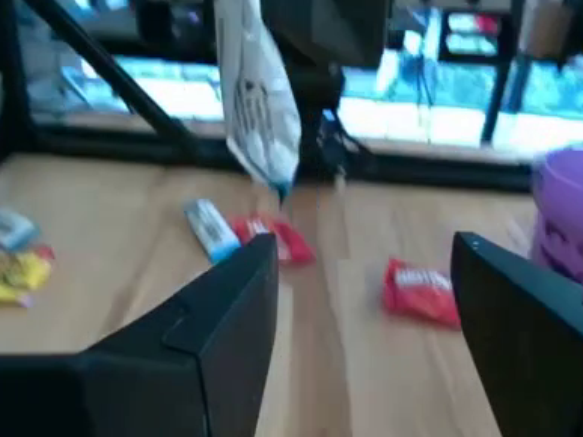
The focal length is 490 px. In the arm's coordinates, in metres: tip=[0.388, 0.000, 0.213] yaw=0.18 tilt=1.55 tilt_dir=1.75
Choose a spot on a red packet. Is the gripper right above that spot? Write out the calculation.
Red packet: at (418, 291)
Spot straight below the gripper: below the image
Offset right in the image ≈ 0.093 m
Offset up in the image ≈ 0.265 m
Image right, in the arm's axes = (cos(yaw), sin(yaw)) = (cos(0.18), sin(0.18)) = (0.984, 0.179)
Image up, in the arm's axes = (-sin(yaw), cos(yaw)) = (-0.179, 0.984)
Move = offset right × image right + offset up × image up = 0.093 × (0.984, 0.179) + 0.265 × (-0.179, 0.984) = (0.044, 0.277) m
Goal = tip + move = (0.388, 0.000) + (0.044, 0.277) = (0.432, 0.277) m
Distance to move = √(0.044² + 0.277²) = 0.280 m
Lined up (within 0.02 m)? 0.280 ≥ 0.02, so no
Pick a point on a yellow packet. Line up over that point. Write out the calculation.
Yellow packet: at (0, 276)
Spot straight below the gripper: below the image
Offset right in the image ≈ -0.257 m
Offset up in the image ≈ 0.243 m
Image right, in the arm's axes = (cos(yaw), sin(yaw)) = (cos(0.18), sin(0.18)) = (0.984, 0.179)
Image up, in the arm's axes = (-sin(yaw), cos(yaw)) = (-0.179, 0.984)
Move = offset right × image right + offset up × image up = -0.257 × (0.984, 0.179) + 0.243 × (-0.179, 0.984) = (-0.296, 0.193) m
Goal = tip + move = (0.388, 0.000) + (-0.296, 0.193) = (0.092, 0.193) m
Distance to move = √((-0.296)² + 0.193²) = 0.353 m
Already lined up (within 0.02 m)? 0.353 ≥ 0.02, so no
